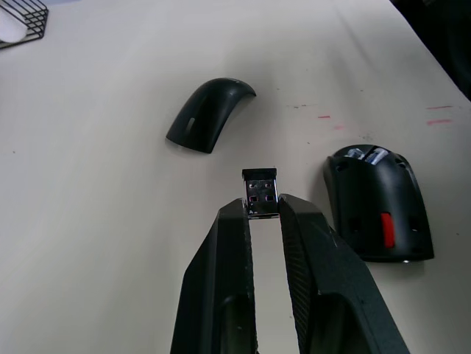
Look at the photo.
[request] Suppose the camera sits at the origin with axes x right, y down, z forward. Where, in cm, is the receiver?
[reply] (0.9, 0.6, 10.9)
